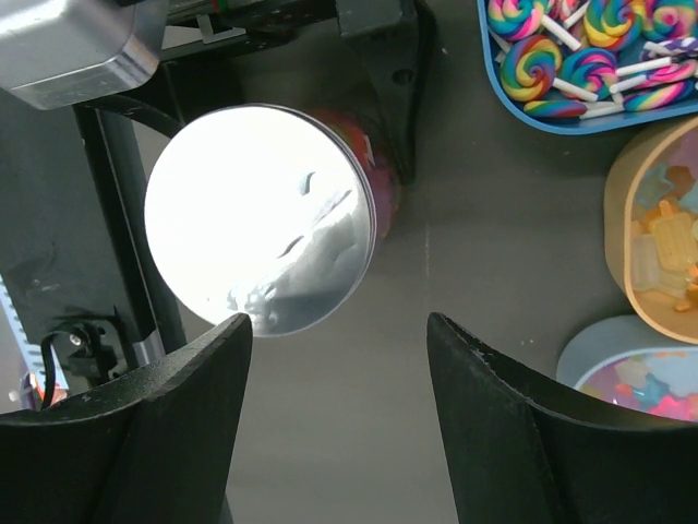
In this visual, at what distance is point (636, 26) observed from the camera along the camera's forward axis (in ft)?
0.569

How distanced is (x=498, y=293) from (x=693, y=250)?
3.66 inches

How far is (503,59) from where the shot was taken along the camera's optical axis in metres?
0.190

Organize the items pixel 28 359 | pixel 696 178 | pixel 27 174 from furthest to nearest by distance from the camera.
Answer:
1. pixel 28 359
2. pixel 27 174
3. pixel 696 178

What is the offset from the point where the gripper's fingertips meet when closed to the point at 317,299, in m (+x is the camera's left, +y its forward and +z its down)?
(0.007, 0.005, -0.008)

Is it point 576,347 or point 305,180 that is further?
point 576,347

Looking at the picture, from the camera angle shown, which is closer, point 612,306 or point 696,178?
point 696,178

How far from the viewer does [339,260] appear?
150 mm

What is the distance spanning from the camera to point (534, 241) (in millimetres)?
233

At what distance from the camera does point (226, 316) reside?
161 millimetres

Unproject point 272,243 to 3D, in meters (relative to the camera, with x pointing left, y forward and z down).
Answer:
(0.027, 0.152, -0.008)

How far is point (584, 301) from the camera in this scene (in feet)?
0.780

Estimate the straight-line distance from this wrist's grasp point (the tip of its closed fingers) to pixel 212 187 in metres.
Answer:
0.066

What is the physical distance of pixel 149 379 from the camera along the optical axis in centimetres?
8.8

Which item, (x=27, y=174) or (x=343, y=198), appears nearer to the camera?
(x=343, y=198)

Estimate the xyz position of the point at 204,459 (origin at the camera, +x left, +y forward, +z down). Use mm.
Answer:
(34, 99, 45)

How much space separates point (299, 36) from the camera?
0.225 meters

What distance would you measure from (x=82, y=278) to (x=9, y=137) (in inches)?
4.26

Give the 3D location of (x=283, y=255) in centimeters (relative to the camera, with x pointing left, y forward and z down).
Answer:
(2.3, 15.3, -0.3)

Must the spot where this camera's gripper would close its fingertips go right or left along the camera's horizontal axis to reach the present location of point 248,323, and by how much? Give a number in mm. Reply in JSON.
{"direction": "left", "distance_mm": 29}

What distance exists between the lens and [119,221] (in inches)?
12.20

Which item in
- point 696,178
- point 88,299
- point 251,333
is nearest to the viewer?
point 251,333

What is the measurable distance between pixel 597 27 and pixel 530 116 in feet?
0.133

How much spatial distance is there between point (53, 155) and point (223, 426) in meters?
0.272

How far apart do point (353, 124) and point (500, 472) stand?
0.154 m

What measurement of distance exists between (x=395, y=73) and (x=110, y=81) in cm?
9.8

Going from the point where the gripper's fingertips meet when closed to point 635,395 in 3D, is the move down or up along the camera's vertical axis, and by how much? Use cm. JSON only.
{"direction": "down", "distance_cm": 5.3}
